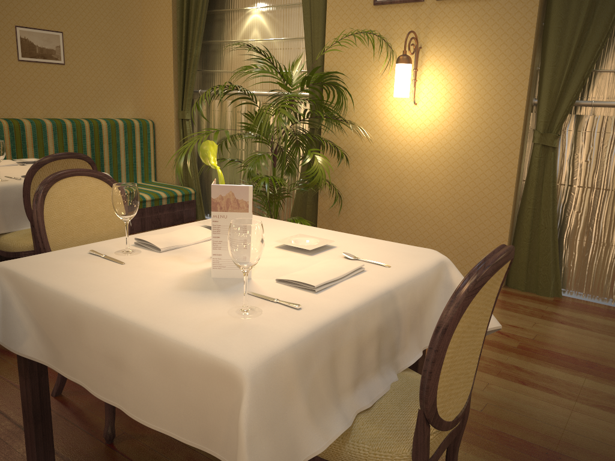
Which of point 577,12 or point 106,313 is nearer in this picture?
point 106,313

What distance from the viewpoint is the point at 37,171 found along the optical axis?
2758mm

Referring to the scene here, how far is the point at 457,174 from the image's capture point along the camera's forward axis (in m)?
3.95

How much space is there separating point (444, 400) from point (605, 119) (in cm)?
300

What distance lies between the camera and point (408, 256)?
1855 millimetres

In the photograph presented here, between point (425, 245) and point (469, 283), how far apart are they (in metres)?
3.13

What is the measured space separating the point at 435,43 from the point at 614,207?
66.0 inches

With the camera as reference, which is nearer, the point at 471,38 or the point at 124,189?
the point at 124,189

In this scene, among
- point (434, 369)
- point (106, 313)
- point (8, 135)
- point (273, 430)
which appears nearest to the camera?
point (273, 430)

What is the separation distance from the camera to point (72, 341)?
1385mm

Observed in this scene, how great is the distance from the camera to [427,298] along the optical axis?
173cm

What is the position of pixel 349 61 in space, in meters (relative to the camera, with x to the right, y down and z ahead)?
(0.34, -1.37, 4.30)

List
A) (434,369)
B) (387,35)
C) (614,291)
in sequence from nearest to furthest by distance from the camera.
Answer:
(434,369) < (614,291) < (387,35)

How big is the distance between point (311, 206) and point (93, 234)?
272 cm

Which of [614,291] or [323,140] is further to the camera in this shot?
[323,140]

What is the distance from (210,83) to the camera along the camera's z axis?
554 cm

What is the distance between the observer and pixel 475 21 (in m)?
3.69

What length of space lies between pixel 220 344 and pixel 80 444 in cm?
120

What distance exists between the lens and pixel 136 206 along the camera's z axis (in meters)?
1.71

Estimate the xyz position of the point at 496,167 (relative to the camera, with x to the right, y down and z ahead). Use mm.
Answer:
(1338, -445, 3772)

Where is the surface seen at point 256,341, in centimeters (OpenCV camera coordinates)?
(-11, 24, 115)

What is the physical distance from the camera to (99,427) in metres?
2.07

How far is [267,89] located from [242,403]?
444 cm
